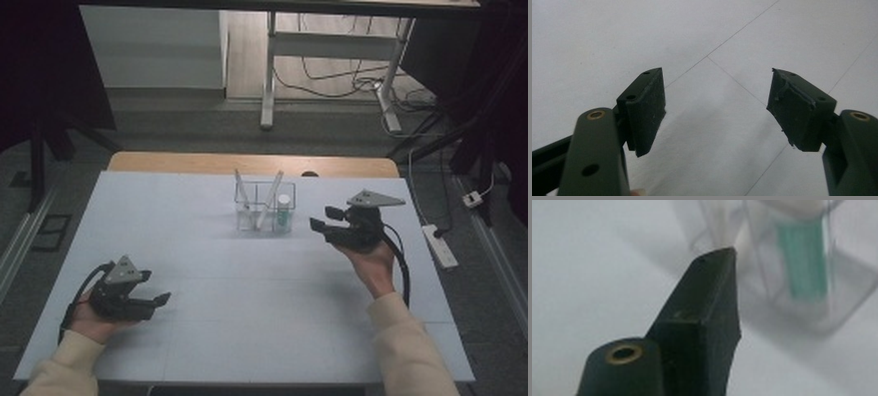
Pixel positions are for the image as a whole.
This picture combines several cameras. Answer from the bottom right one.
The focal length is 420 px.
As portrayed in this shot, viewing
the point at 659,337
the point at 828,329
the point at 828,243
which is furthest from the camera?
the point at 828,329

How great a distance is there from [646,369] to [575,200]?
1.095ft

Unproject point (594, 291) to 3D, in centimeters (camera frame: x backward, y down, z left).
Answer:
(-29.4, -0.5, 7.0)

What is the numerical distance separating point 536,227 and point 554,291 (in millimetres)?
81

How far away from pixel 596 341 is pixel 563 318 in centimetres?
3.4

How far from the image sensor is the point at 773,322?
0.24m

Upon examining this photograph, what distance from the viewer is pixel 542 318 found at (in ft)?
0.95

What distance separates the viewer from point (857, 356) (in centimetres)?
20.9

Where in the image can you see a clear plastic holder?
(846, 252)

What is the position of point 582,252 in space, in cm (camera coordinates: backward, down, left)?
(-32.4, -3.4, 8.6)

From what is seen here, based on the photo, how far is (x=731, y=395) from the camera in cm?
21.8

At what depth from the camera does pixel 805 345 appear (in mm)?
222

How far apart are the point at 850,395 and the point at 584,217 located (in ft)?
0.82

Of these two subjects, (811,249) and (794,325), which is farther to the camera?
(794,325)

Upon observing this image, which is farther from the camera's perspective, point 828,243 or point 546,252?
point 546,252

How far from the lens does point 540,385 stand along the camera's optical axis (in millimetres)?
256

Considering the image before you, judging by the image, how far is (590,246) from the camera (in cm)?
32.6

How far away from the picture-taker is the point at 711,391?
0.263 ft
